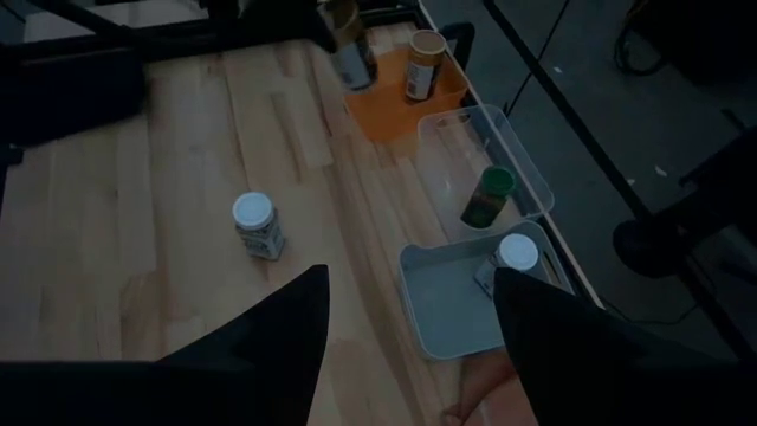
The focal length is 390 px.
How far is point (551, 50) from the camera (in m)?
2.055
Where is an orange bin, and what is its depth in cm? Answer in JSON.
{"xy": [387, 116], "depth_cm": 65.4}
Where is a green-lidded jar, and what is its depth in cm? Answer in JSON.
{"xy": [495, 187], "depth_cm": 48.3}
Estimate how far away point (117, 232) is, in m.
0.532
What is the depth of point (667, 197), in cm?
164.6
